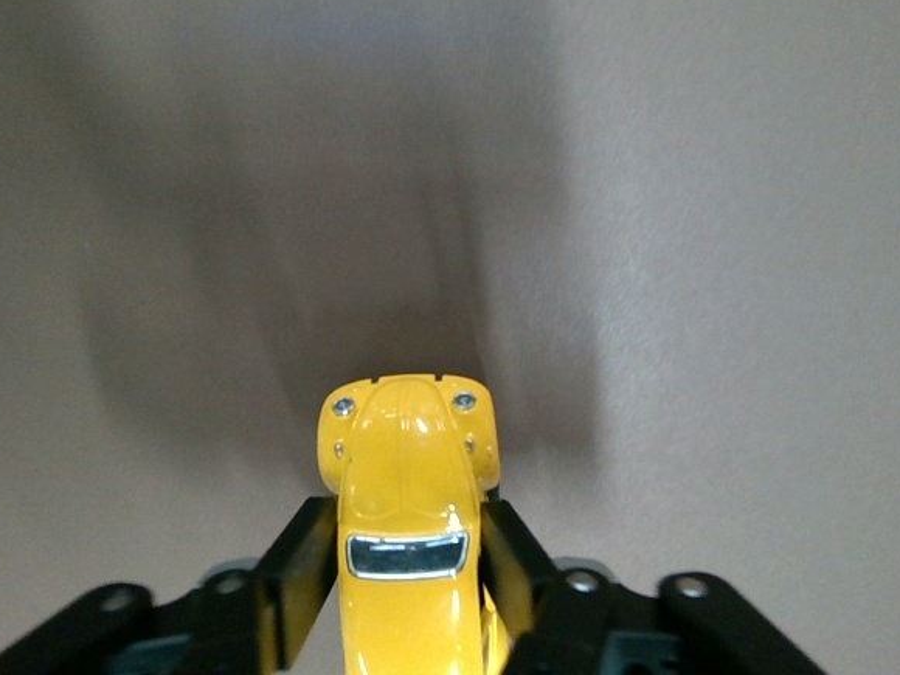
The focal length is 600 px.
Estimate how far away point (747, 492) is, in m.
0.164
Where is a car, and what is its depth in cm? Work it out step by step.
Position in the image: (407, 526)
Edges: (337, 531), (481, 522)
Size in pixels = sqrt((481 - 337)^2 + (531 - 522)^2) = 144 px
Real size ≈ 3.2 cm
Distance = focal length * real size / size in pixels = 600 * 3.2 / 144 = 13.3 cm
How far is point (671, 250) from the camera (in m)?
0.153
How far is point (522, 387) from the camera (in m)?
0.161
